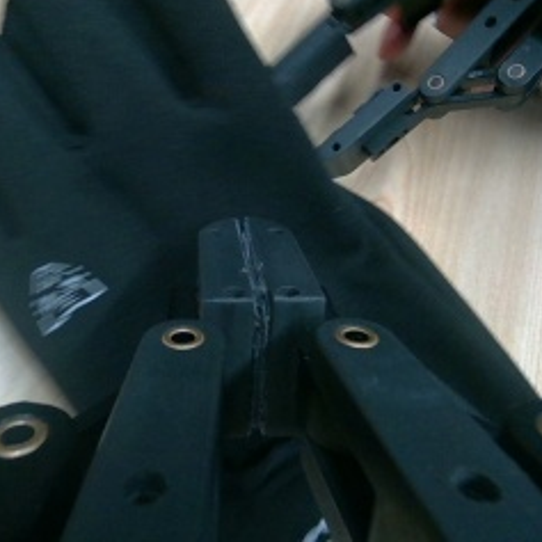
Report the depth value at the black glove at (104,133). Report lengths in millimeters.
Roughly 163 millimeters.

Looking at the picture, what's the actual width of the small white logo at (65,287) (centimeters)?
Roughly 1.8 centimeters.

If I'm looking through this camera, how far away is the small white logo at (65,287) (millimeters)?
Roughly 135 millimeters.

